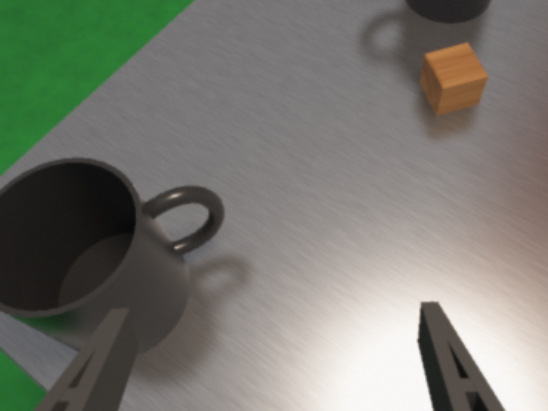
Judging from the image, how far is the point at (386, 272) from the point at (276, 21) in inches? No need to be exact.
=> Straight line: 9 inches.
Judging from the image, how far is the point at (293, 255) from the mug at (80, 246) in inches? No need to be exact.
=> Straight line: 5 inches.
Judging from the image, how far is the block at (452, 79) from the point at (325, 169) in inches? No need to be exact.
=> Straight line: 4 inches.
Judging from the image, how far is the point at (148, 124) from the point at (458, 181) in inches? No need to be exact.
=> Straight line: 9 inches.
What distance separates the block at (452, 79) from the camera in inches? No need to be exact.
=> Maybe 14 inches.
